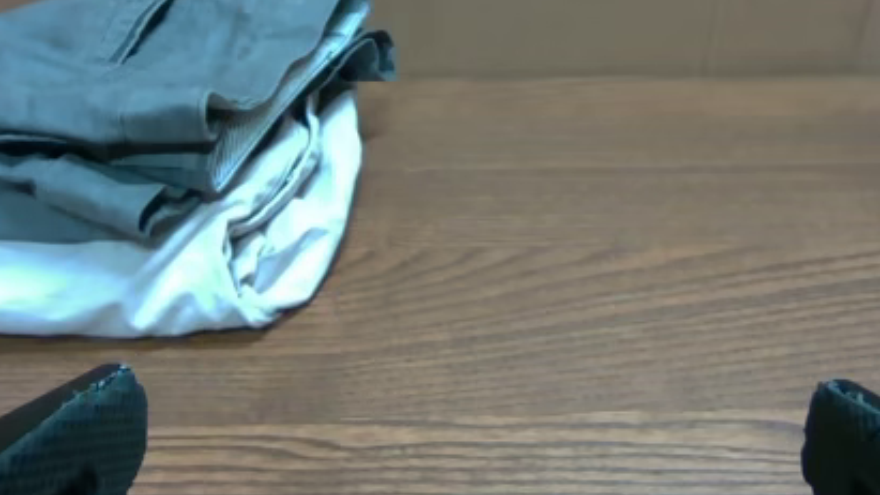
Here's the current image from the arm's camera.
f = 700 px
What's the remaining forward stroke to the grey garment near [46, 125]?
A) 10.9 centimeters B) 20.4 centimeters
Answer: B
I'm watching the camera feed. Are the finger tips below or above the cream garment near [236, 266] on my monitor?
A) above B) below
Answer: B
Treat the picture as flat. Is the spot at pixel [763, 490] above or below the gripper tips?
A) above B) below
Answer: B
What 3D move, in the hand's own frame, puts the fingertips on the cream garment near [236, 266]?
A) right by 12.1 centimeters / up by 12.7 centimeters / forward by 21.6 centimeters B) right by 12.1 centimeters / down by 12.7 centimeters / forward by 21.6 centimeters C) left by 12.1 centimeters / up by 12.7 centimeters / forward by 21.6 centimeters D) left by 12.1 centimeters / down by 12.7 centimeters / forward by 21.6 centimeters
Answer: D
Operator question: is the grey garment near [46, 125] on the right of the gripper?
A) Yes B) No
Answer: B
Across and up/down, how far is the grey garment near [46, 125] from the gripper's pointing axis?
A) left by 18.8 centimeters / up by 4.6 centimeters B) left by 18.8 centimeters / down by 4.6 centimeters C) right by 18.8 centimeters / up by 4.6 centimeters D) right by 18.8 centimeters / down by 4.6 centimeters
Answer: B
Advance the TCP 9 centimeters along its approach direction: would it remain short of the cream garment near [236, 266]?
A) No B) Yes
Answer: B
